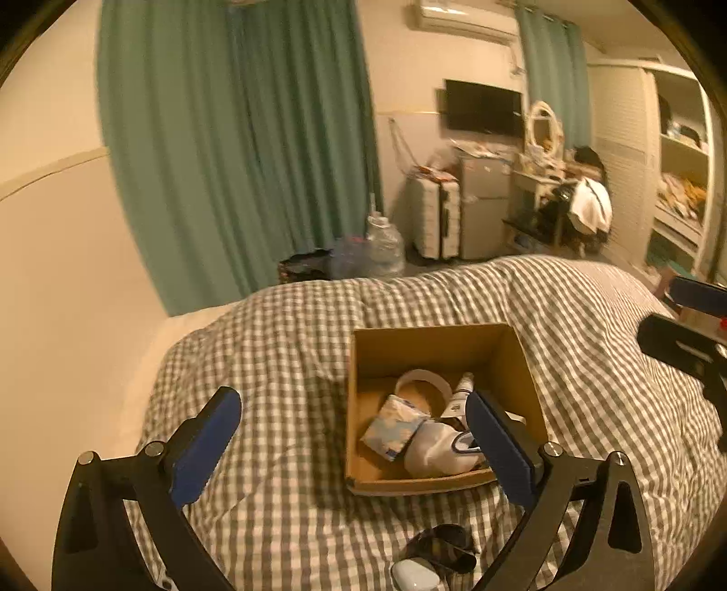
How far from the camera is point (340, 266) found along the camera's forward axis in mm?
1933

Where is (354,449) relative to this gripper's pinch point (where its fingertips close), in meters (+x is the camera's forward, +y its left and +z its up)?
(0.156, -0.002, -0.121)

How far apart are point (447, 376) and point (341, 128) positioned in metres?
2.142

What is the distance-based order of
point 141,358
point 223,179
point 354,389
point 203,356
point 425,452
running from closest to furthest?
point 425,452 → point 354,389 → point 203,356 → point 141,358 → point 223,179

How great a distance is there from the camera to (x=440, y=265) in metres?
2.036

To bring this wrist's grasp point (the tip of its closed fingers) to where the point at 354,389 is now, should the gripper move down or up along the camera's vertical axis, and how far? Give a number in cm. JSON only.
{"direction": "down", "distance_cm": 5.5}

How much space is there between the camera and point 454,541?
8.41 inches

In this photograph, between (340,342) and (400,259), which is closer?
(340,342)

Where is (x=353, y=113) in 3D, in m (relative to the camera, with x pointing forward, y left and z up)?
(1.803, -0.005, 1.550)

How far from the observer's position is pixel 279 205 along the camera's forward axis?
2132mm

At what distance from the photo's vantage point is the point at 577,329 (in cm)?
35.7

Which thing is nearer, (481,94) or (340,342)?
(340,342)

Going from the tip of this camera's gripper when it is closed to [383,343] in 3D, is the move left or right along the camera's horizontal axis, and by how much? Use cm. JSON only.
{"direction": "right", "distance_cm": 4.0}

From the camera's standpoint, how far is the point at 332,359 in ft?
1.372

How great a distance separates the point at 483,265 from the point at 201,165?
1.271 meters

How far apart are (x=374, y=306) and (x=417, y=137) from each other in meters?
2.000

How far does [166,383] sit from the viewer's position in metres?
0.446

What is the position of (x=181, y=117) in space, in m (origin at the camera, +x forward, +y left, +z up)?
(0.825, 0.747, 0.844)

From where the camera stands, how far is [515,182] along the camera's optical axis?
1.839 m

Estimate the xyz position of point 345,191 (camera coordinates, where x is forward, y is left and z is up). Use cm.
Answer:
(215.2, 6.2, 98.4)

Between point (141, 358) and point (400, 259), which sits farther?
point (400, 259)

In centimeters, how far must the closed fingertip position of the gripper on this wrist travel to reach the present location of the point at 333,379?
27.9

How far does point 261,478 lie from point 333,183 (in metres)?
2.199

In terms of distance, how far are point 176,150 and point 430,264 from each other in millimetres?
1822

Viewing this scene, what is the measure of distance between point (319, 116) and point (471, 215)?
55.12 inches

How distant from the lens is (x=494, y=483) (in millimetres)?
284

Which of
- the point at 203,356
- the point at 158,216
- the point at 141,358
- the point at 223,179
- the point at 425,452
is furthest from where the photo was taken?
the point at 223,179
